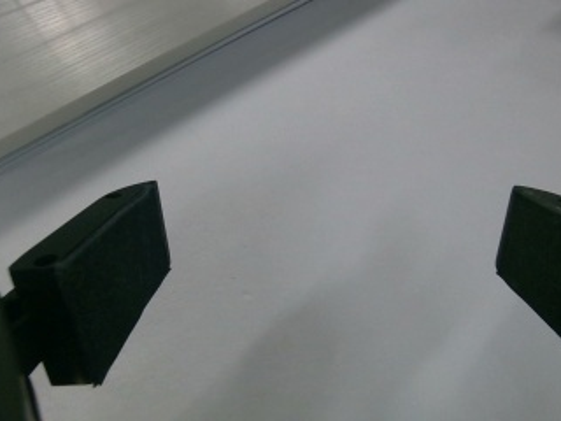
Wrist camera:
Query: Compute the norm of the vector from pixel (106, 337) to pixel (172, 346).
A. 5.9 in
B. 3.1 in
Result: B
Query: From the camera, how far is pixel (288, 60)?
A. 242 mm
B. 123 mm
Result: A
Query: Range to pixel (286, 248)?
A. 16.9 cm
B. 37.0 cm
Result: A
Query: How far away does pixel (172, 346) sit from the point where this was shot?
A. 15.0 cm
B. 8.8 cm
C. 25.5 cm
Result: A
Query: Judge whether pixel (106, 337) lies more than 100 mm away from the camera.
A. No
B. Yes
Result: A
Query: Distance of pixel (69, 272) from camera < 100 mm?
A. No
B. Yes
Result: B
